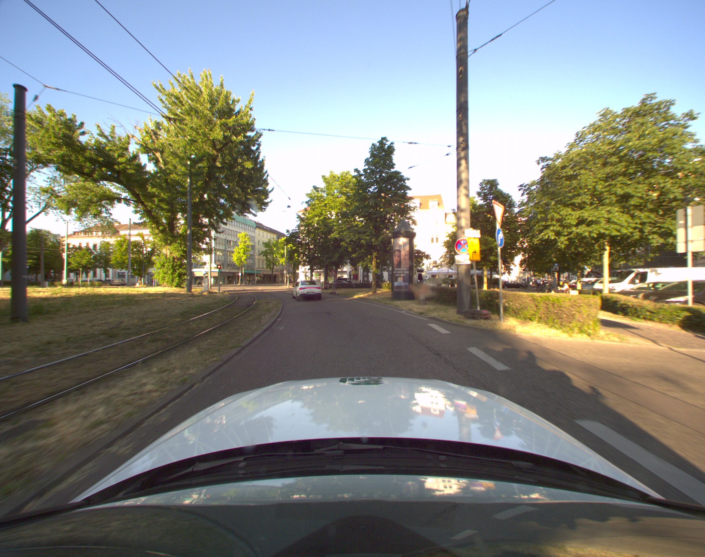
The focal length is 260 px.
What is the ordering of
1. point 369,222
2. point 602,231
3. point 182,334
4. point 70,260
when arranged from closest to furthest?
point 182,334, point 602,231, point 369,222, point 70,260

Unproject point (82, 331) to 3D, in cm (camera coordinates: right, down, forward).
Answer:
(-748, 146, 716)

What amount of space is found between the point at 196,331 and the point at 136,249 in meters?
63.4

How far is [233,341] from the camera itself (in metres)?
6.61

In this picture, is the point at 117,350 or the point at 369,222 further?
the point at 369,222

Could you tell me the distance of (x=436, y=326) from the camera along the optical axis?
26.5 feet

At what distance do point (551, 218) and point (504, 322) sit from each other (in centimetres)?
899

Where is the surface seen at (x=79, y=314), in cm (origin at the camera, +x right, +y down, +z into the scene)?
(-983, 131, 933)

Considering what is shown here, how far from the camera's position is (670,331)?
6990 millimetres

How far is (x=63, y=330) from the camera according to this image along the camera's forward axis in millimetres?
6976

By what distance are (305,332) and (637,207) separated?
1763 centimetres

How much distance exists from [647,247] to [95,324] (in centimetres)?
2449

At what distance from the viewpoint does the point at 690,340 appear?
6113 mm

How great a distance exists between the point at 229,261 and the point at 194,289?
50122 millimetres

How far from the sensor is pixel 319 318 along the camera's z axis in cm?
1044

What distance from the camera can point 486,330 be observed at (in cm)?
733

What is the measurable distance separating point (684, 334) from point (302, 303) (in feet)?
52.2

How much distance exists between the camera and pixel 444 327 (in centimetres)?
798

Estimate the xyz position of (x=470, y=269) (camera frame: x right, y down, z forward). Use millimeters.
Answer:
(16668, -1073, 38860)

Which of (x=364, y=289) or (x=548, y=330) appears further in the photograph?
(x=364, y=289)

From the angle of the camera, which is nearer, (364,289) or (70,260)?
(364,289)

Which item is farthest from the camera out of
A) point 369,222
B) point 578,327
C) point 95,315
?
point 369,222

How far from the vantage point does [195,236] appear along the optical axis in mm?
24596
